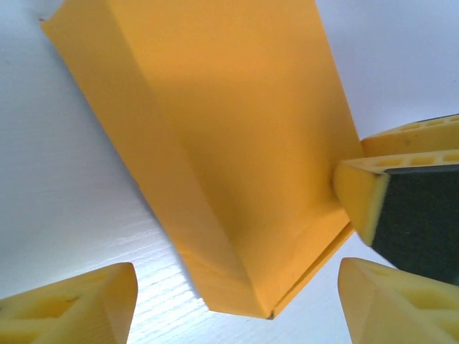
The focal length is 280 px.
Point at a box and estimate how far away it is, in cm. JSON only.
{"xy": [229, 143], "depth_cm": 10.7}
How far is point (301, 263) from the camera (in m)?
0.128
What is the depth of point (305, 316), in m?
0.195
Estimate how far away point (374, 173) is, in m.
0.110
